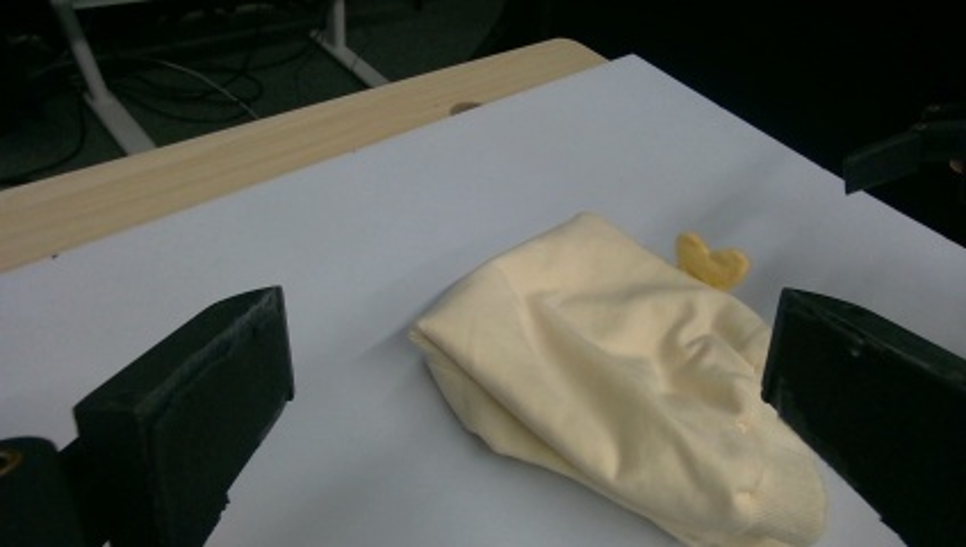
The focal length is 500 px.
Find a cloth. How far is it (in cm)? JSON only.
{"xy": [595, 356], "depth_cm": 25.2}
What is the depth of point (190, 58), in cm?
159.3
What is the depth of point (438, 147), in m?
0.422
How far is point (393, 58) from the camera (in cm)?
185.6
